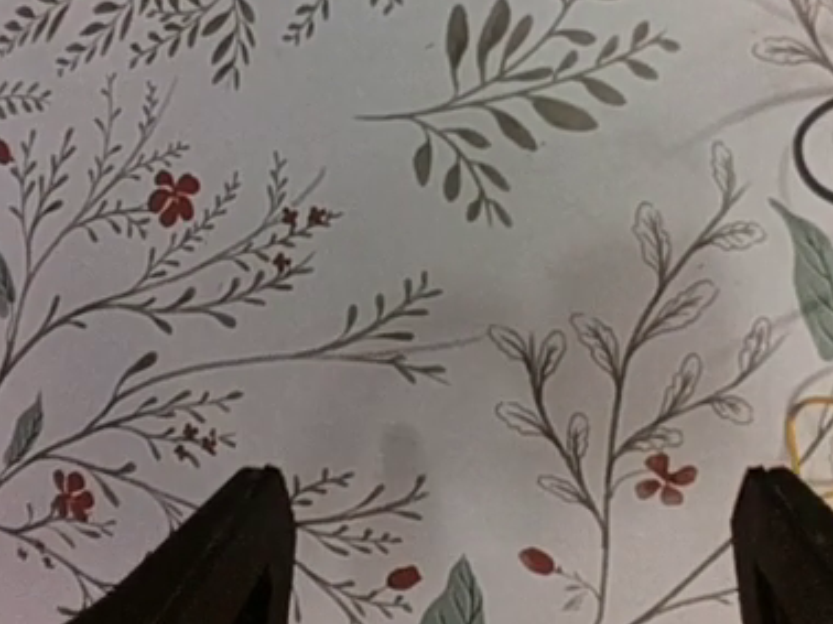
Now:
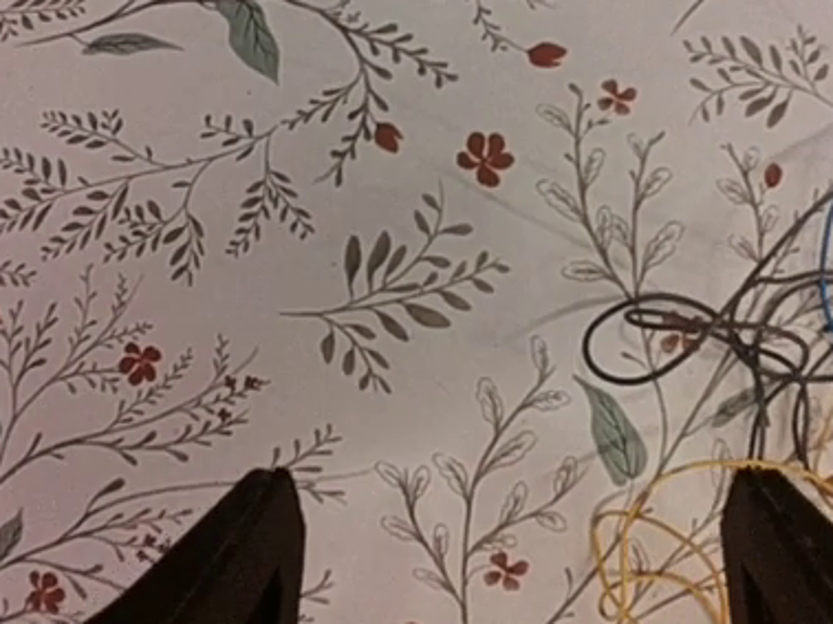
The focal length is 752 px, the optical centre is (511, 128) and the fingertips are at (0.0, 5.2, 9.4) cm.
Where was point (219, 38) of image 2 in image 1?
out of view
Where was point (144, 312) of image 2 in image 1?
[178, 128]
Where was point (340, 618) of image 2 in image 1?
[436, 539]
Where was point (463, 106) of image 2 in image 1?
out of view
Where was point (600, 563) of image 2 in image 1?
[795, 469]
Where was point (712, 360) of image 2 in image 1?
out of view
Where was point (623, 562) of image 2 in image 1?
[826, 468]
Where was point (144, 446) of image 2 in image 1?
[180, 308]
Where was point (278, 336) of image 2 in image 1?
[354, 149]
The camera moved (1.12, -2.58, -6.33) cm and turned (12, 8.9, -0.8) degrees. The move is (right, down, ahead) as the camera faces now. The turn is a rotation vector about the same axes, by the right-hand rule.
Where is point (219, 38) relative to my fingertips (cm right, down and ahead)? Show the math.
Match in image 1: out of view, so can't triangulate
Estimated depth ≈ 24.3 cm
Right of the camera ≈ -10.0 cm
Down from the camera ≈ -3.1 cm
Offset = (right, down, depth) - fingertips = (-10.0, -3.1, 24.3) - (0.0, 5.2, 9.4) = (-10.0, -8.3, 14.9) cm
Between the fingers? no
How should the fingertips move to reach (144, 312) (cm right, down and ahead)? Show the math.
Match in image 1: (178, 128)
Lens distortion: too large to triangulate
Estimated depth ≈ 21.4 cm
Right of the camera ≈ -11.6 cm
Down from the camera ≈ 5.8 cm
Offset = (right, down, depth) - fingertips = (-11.6, 5.8, 21.4) - (0.0, 5.2, 9.4) = (-11.6, 0.6, 12.0) cm
Between the fingers? no
